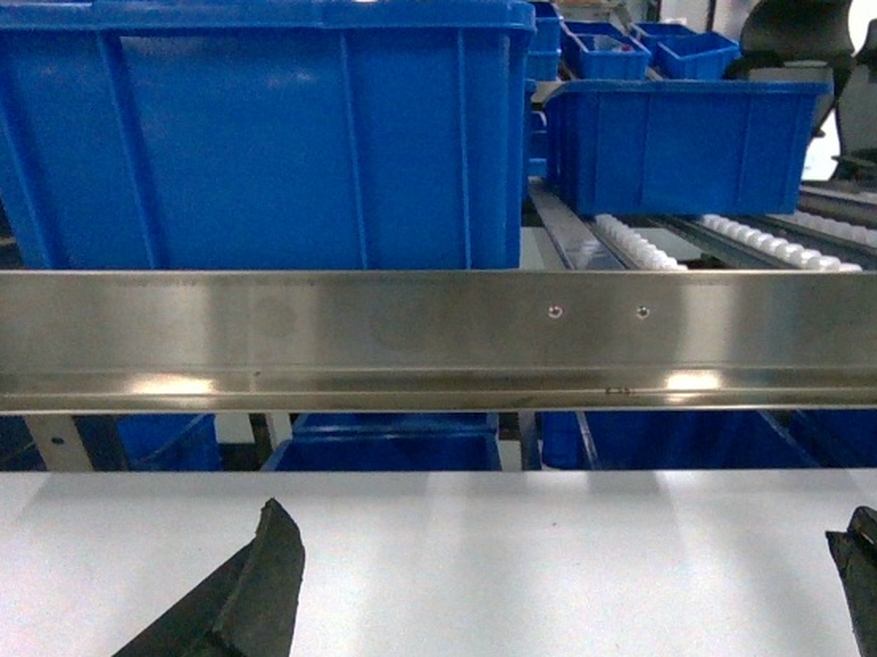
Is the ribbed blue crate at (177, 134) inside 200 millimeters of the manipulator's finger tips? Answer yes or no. no
